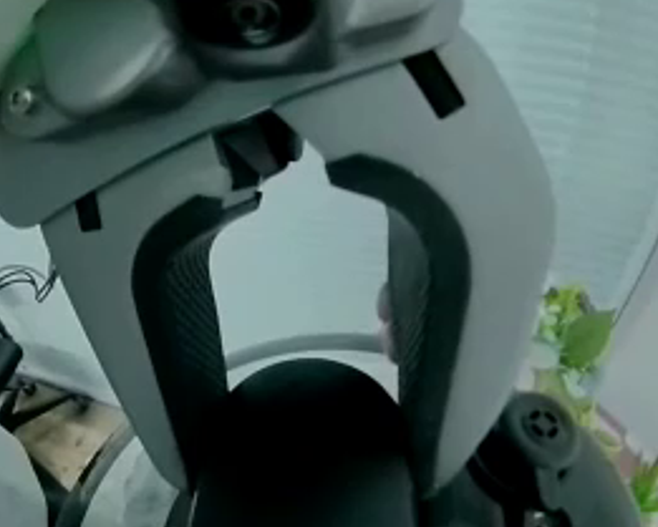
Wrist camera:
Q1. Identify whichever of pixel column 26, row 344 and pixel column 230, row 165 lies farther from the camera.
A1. Pixel column 26, row 344.

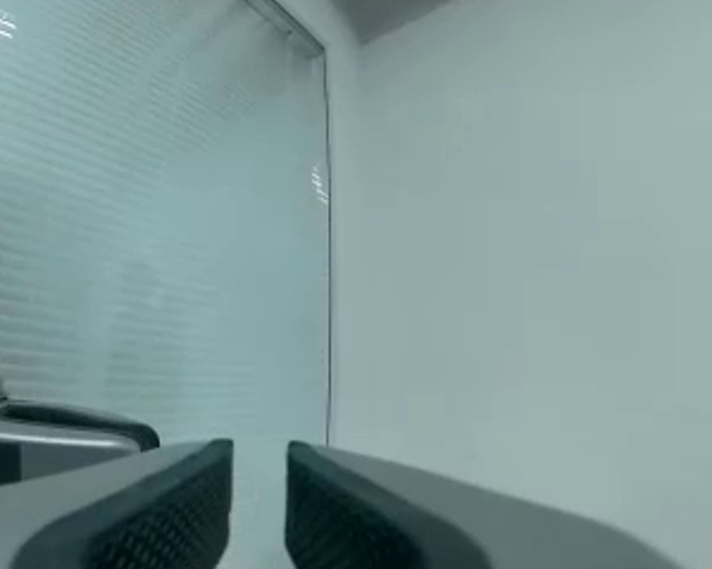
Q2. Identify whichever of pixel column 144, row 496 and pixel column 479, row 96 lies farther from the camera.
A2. Pixel column 479, row 96.

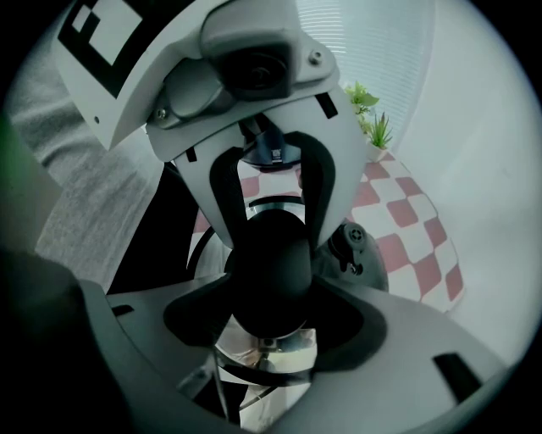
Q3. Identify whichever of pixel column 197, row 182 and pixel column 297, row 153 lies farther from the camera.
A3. Pixel column 297, row 153.

